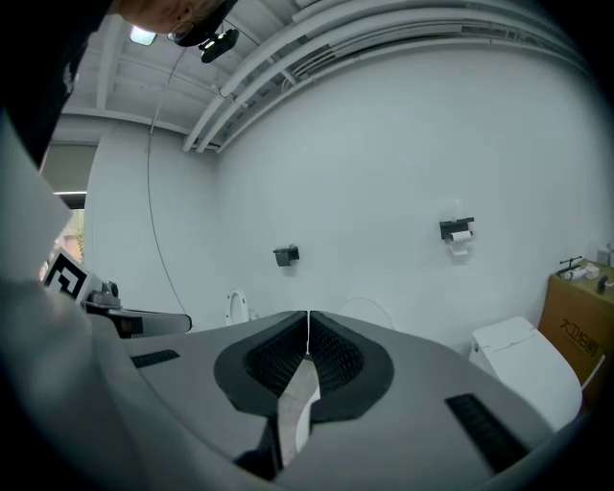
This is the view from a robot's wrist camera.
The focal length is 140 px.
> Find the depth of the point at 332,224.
37.8 inches
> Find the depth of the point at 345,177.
34.7 inches
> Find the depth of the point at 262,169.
49.3 inches
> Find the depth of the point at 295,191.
42.6 inches
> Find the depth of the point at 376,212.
31.9 inches
